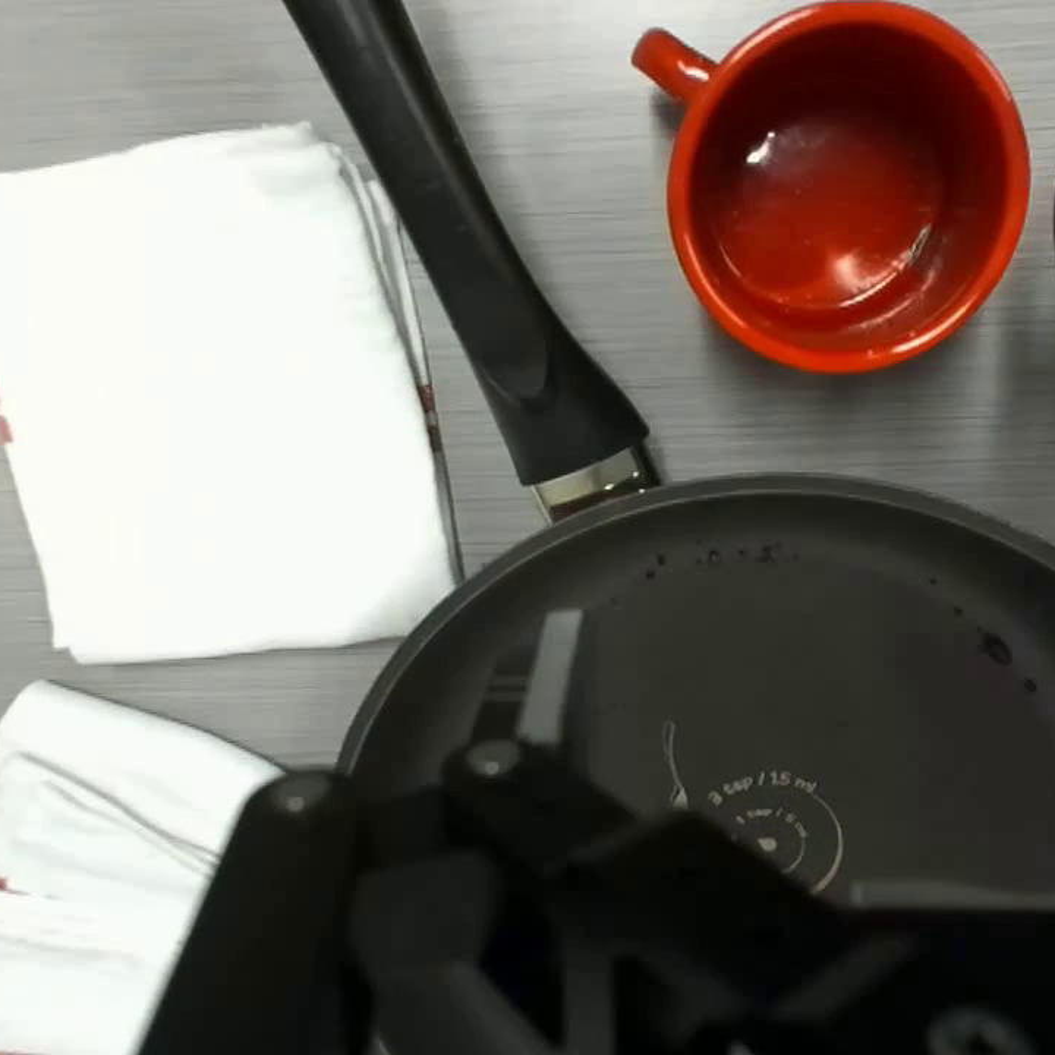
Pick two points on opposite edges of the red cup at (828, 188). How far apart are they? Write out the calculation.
True size ≈ 9.1 cm
Edge pixels: (668, 214), (1026, 158)
Size in pixels = √((1026 - 668)² + (214 - 158)²) = 362 px
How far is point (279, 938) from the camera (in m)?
0.089
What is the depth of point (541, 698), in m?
0.131
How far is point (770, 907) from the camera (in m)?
0.087
